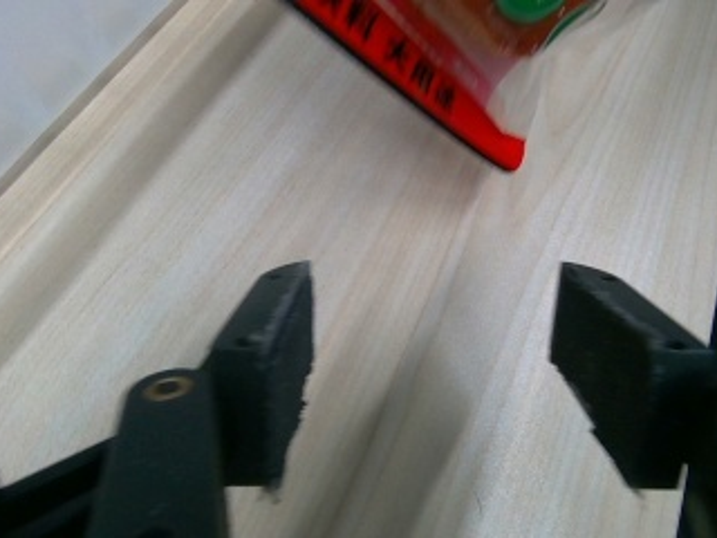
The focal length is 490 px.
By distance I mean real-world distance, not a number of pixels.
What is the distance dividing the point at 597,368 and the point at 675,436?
0.64 inches

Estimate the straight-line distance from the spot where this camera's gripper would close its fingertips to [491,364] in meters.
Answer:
0.04

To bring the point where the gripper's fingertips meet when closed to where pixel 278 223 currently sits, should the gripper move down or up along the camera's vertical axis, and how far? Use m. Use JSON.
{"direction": "up", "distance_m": 0.021}

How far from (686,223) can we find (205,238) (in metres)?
0.16

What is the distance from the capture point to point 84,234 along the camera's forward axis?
13.9 centimetres

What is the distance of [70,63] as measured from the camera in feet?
0.45

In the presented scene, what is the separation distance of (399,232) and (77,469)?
10.3cm

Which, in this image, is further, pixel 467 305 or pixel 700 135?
pixel 700 135

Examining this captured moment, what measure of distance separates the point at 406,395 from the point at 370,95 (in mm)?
99

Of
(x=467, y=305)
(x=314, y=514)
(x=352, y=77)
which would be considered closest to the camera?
(x=314, y=514)

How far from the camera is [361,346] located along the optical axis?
0.13 metres

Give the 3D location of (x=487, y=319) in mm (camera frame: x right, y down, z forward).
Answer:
(38, 15, 140)

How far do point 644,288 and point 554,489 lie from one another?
2.73 inches

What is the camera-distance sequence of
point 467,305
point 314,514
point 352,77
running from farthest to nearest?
point 352,77 → point 467,305 → point 314,514

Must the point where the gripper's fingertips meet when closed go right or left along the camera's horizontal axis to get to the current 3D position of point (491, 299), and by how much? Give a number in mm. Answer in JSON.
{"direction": "right", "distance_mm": 22}

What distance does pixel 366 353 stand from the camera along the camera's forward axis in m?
0.13

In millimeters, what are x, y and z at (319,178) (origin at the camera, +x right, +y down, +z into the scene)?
(-12, -28, 151)

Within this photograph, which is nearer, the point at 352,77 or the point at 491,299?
the point at 491,299

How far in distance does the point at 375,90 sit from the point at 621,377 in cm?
12.5

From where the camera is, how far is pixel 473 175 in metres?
0.16

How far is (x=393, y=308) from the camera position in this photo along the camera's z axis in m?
0.14

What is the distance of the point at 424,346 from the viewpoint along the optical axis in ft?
0.45

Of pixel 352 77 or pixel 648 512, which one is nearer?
pixel 648 512

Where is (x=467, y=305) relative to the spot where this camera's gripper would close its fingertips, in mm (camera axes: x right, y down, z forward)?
(14, 3, 28)

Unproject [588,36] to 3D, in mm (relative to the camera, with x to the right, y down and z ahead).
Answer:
(90, -91, 184)

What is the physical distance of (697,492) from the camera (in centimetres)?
6.2

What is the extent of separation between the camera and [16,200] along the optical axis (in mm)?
140
